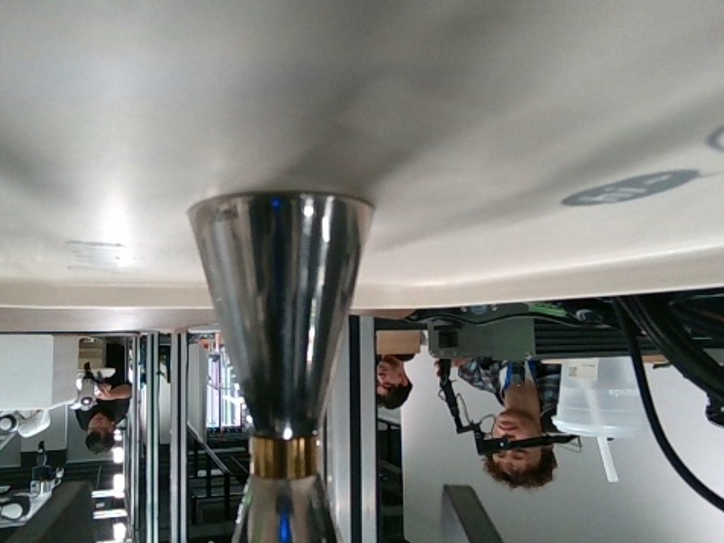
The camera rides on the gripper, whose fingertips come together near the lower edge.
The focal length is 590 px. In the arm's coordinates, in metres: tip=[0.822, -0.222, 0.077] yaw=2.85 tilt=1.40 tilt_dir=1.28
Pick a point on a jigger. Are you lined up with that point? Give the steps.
Jigger: at (282, 308)
Where the gripper would land if lowered straight down: (260, 247)
Error right in the image ~ 0.009 m
Error up in the image ~ 0.055 m, after correcting for the viewing angle (in raw pixels, the point is below the landing spot)
Image right, in the arm's axes = (cos(yaw), sin(yaw)) = (cos(2.85), sin(2.85)) = (-0.958, 0.287)
Image up, in the arm's axes = (-sin(yaw), cos(yaw)) = (-0.287, -0.958)
Move = error right * image right + error up * image up = 0.009 * (-0.958, 0.287) + 0.055 * (-0.287, -0.958) = (-0.024, -0.050) m
New position = tip + move = (0.822, -0.222) + (-0.024, -0.050) = (0.798, -0.272) m
Length of the move = sqrt((-0.024)**2 + (-0.050)**2) = 0.055 m
Lined up (within 0.02 m)? 0.055 >= 0.02, so no
